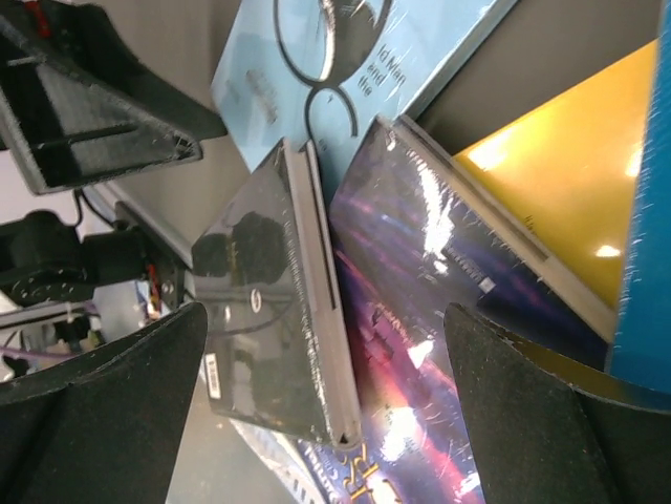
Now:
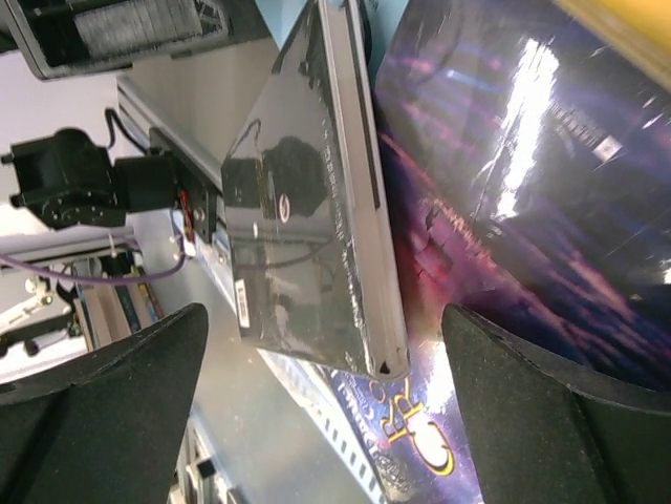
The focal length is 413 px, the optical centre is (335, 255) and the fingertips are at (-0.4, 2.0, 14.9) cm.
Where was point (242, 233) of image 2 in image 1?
[212, 304]
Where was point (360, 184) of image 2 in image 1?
[319, 285]
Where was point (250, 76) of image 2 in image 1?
[219, 175]
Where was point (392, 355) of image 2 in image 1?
[349, 428]
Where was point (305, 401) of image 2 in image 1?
[274, 464]
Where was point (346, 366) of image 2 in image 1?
[312, 438]
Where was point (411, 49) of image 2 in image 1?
[355, 195]
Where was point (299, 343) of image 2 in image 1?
[271, 417]
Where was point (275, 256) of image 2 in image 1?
[244, 322]
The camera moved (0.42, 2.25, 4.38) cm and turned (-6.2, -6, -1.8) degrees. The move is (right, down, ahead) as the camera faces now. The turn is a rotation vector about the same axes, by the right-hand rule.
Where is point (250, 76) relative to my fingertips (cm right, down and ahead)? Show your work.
Same point in image 1: (219, 175)
Lens distortion: small
Without the rotation = (219, 175) rotated by (6.2, 6, 1.8) degrees = (265, 127)
Disparity in y = 127 - 76 = 51 px
Pixels from centre = 127 - 255 = -128 px
Depth = (focal length * move down - pixels from centre * move ahead) / disparity = (413 * 2.25 - (-128) * 4.38) / 51 = (929.25 - (-560.64)) / 51 = 1489.89 / 51 = 29.2 cm
Right of the camera ≈ -6.1 cm
Down from the camera ≈ -12.8 cm
From the fingertips = (right, down, depth) - fingertips = (-6.1, -12.8, 29.2) - (-0.4, 2.0, 14.9) = (-5.7, -14.8, 14.3) cm
Between the fingers? no
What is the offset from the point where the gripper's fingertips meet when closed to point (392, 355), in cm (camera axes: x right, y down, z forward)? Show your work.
Same point in image 1: (349, 428)
Lens distortion: small
Without the rotation = (349, 428) rotated by (6.2, 6, 1.8) degrees = (387, 380)
Disparity in y = 380 - 355 = 25 px
Pixels from centre = 380 - 255 = 125 px
Depth = (focal length * move down - pixels from centre * move ahead) / disparity = (413 * 2.25 - 125 * 4.38) / 25 = (929.25 - 547.5) / 25 = 381.75 / 25 = 15.3 cm
Right of the camera = (x - centre x) * depth / focal length = (392 - 335) * 15.3 / 413 = 2.1 cm
Down from the camera = (y - centre y) * depth / focal length = (355 - 255) * 15.3 / 413 = 3.7 cm
From the fingertips = (right, down, depth) - fingertips = (2.1, 3.7, 15.3) - (-0.4, 2.0, 14.9) = (2.5, 1.7, 0.4) cm
Between the fingers? maybe
